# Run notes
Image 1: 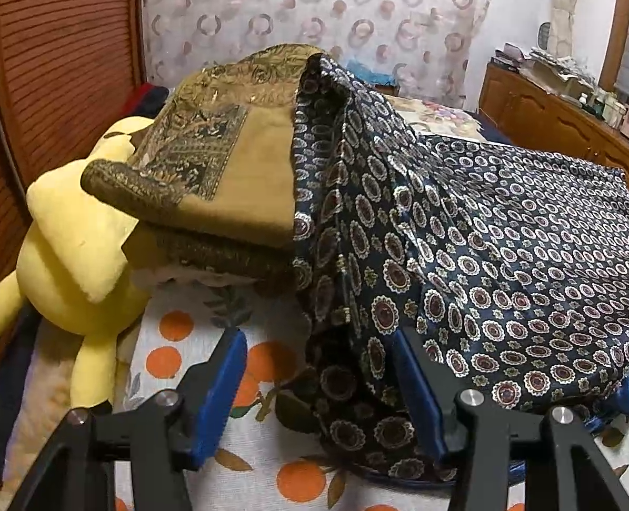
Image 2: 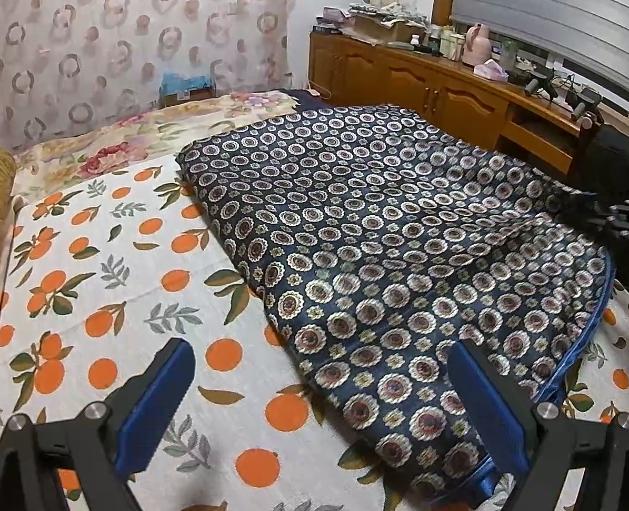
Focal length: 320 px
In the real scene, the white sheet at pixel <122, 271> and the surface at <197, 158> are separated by 0.134 metres, point to point.
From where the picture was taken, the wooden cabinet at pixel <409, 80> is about 1.389 metres away.
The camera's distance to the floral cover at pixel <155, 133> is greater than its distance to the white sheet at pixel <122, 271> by 0.822 metres.
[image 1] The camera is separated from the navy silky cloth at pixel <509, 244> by 0.234 metres.
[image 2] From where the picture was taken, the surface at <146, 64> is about 1.501 metres away.
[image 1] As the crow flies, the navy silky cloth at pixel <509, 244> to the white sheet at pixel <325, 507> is 0.232 metres.
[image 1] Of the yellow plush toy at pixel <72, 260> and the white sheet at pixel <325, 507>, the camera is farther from the yellow plush toy.
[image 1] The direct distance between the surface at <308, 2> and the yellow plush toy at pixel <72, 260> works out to 1.968 metres.
